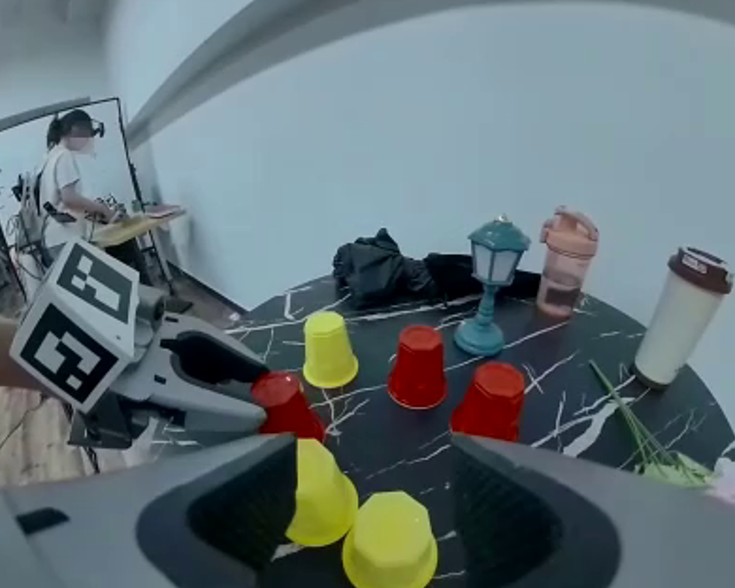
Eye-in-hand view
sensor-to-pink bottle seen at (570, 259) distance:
41cm
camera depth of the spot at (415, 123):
65cm
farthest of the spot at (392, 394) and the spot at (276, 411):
the spot at (392, 394)
